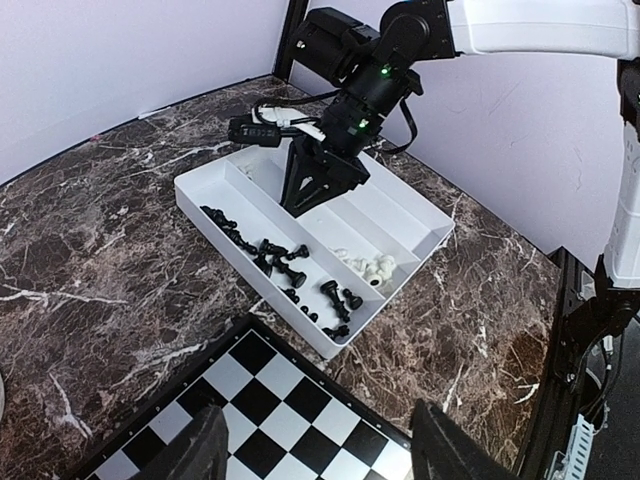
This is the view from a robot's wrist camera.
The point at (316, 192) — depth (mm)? 390
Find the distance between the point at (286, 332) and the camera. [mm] 327
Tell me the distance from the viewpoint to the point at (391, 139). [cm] 67.8
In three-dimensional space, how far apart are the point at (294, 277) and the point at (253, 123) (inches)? 6.4
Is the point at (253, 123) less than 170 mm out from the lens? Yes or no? no
